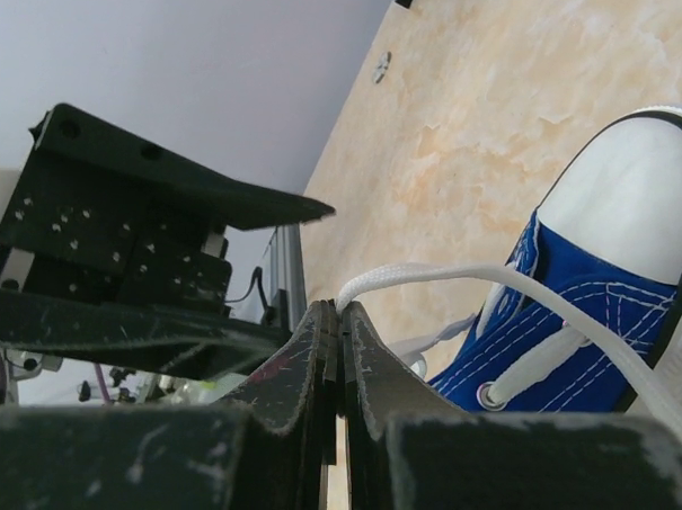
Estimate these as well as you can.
distance, fingertips to the sneaker (inches) ... 3.1
